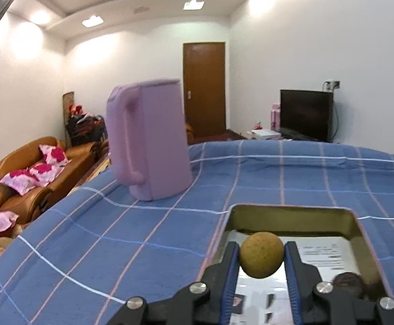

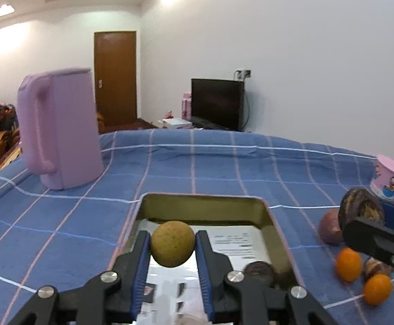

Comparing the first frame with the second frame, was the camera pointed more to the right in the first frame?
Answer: No.
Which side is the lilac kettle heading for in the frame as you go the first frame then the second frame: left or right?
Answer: Left.
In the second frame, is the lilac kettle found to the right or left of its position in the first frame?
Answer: Left.
